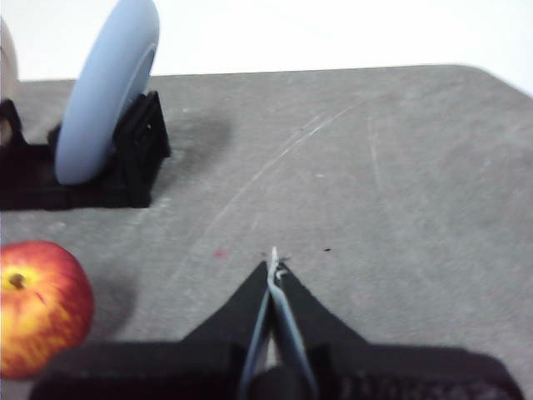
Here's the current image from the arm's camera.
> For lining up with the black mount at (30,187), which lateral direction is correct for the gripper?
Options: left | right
left
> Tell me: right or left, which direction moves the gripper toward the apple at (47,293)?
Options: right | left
left
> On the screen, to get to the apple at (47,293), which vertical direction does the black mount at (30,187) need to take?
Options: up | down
down
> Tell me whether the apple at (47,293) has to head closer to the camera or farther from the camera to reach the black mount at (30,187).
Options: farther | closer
farther
